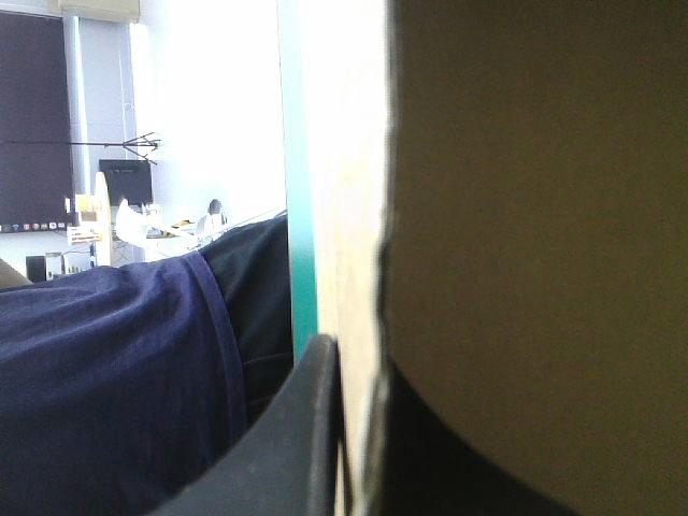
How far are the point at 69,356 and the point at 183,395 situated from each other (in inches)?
5.66

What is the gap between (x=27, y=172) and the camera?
12.323ft

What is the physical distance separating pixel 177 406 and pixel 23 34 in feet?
13.239

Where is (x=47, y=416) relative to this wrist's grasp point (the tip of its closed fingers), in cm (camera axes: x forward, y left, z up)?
(42.2, 29.6, -15.5)

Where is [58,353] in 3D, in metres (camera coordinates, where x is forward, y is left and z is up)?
(0.581, 0.305, -0.132)

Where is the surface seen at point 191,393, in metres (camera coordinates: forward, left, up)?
(0.679, 0.188, -0.207)

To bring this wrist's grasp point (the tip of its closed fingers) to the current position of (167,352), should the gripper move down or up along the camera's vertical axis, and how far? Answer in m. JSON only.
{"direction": "down", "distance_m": 0.119}

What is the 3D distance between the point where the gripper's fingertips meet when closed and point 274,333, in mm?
717

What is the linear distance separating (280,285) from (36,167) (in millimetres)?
3605

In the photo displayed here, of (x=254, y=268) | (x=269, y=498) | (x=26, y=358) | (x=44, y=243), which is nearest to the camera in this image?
(x=269, y=498)

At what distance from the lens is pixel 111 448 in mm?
568

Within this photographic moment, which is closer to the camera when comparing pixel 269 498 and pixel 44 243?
pixel 269 498

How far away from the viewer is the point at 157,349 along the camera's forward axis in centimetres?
65.9

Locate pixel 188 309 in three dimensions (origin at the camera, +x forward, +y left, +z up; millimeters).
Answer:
(738, 210, -108)

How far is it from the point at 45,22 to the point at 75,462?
4140 mm

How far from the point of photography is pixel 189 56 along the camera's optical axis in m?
3.203

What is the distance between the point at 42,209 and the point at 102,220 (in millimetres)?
640

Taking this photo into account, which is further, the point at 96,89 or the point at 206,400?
the point at 96,89

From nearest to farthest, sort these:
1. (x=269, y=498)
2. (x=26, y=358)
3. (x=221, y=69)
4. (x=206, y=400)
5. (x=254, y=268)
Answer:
1. (x=269, y=498)
2. (x=26, y=358)
3. (x=206, y=400)
4. (x=254, y=268)
5. (x=221, y=69)

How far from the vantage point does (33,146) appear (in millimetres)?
3774

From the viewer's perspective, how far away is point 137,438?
595 mm

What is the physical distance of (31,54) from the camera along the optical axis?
3783 mm

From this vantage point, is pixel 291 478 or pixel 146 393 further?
pixel 146 393

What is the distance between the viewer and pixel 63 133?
3.866 meters

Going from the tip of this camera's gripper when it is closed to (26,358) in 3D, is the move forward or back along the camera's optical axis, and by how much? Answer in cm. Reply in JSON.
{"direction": "forward", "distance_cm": 44.2}

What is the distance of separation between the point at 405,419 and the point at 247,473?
25 mm

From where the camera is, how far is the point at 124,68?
405.6cm
